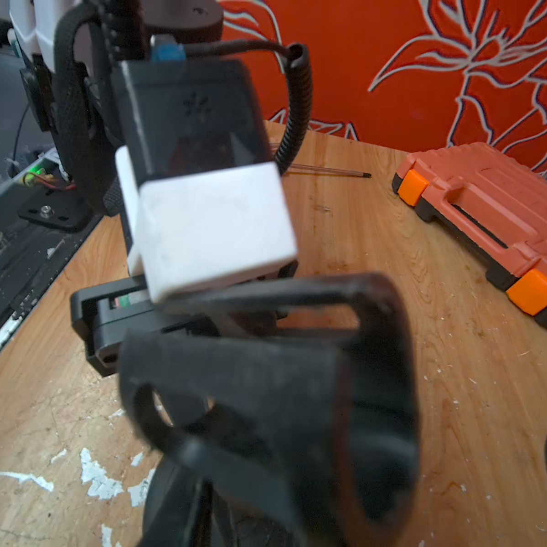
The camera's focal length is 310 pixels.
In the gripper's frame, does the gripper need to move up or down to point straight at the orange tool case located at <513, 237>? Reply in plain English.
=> For pointing at the orange tool case located at <513, 237>, the required vertical shift in the gripper's own frame is down.
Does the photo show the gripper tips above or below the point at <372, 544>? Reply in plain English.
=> In the photo, the gripper tips are above the point at <372, 544>.
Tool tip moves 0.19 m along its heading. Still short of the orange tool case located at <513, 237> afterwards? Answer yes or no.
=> Yes
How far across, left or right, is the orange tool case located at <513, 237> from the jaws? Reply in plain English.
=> Laterally, the orange tool case located at <513, 237> lies away from the gripper tips by 31 cm to the right.
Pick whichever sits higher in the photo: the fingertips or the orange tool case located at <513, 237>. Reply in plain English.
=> The orange tool case located at <513, 237> is higher in the photo.
